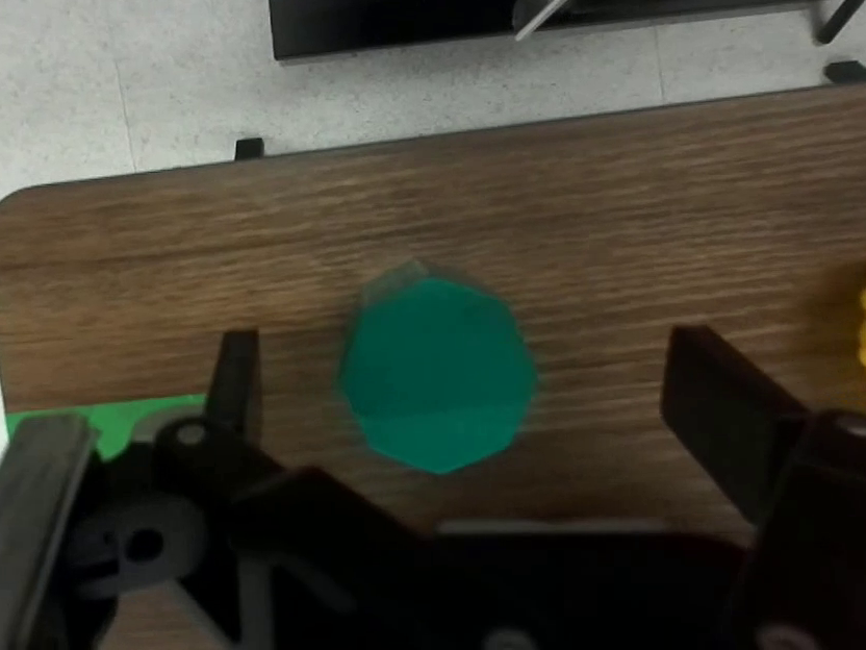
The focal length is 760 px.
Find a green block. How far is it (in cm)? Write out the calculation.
Pixel: (439, 374)
Opposite edges: (347, 338), (528, 410)
Size in pixels = √((528 - 347)² + (410 - 338)²) = 195 px
Real size ≈ 3.7 cm
Depth = focal length · real size / size in pixels = 760 · 3.7 / 195 = 14.4 cm
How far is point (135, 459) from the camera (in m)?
0.116
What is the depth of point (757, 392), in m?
0.130
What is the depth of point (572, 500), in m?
0.198
